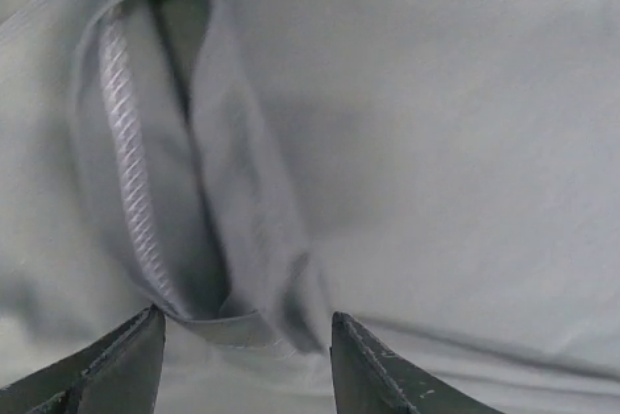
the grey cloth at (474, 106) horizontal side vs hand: right
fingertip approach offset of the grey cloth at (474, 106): 2.9 inches
